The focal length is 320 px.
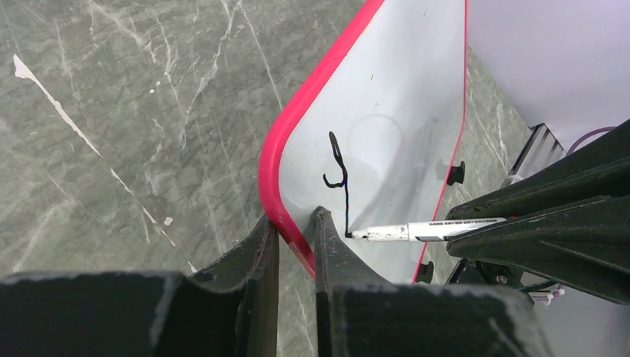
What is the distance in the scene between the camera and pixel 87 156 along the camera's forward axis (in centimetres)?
25.4

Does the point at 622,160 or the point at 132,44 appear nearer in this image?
the point at 622,160

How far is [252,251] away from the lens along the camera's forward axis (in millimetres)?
95

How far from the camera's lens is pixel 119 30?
0.969ft

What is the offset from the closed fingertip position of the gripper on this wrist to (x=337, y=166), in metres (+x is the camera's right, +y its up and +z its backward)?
(0.017, 0.024, -0.005)

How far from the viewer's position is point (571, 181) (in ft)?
0.42

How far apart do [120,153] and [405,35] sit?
24.0 centimetres

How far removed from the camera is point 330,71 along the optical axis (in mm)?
135

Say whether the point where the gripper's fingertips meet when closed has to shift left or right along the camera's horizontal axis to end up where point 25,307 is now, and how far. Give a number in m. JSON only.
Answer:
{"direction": "left", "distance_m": 0.024}

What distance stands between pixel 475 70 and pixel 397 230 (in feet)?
1.73

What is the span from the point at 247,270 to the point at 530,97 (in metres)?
0.71

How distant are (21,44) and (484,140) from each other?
57.9 cm

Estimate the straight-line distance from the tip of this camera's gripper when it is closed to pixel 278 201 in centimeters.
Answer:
3.5

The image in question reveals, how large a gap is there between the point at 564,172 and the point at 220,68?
30.7 centimetres

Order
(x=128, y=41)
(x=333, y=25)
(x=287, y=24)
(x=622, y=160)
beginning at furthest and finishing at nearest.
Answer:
(x=333, y=25) > (x=287, y=24) > (x=128, y=41) > (x=622, y=160)

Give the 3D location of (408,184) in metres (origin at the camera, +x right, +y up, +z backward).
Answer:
(0.079, -0.004, -0.268)

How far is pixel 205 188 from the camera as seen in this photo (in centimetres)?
29.0

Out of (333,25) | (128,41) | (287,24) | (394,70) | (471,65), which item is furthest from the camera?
(471,65)

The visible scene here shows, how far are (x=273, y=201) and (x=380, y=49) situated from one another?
0.11 m

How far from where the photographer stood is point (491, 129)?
1.763ft

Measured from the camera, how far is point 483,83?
57.0 centimetres

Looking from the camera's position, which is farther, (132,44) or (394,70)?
(132,44)

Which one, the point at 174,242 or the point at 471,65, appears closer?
the point at 174,242

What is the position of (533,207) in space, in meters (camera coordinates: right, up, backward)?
(0.099, -0.012, -0.144)

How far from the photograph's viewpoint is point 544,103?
606 mm

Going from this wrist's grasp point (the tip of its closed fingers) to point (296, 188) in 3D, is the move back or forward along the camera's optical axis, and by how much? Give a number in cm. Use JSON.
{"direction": "back", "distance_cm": 2.3}

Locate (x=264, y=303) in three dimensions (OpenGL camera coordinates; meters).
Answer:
(-0.013, -0.031, -0.082)
